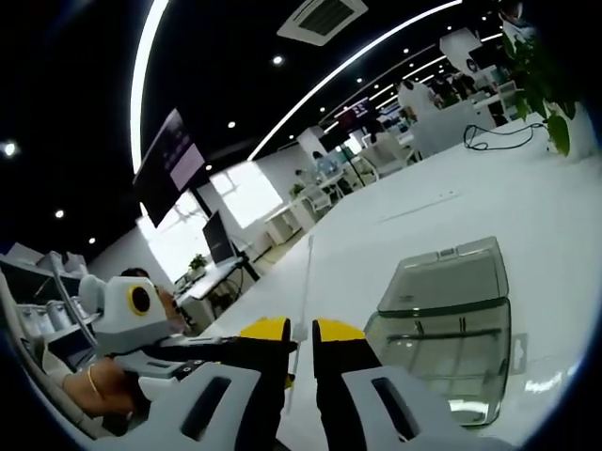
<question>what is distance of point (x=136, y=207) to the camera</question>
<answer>about 353.0 centimetres</answer>
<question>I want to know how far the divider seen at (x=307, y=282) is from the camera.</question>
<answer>about 51.5 centimetres</answer>
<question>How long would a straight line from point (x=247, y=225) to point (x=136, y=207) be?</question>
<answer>about 301.7 centimetres</answer>
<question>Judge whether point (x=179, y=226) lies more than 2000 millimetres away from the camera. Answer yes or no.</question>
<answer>yes</answer>
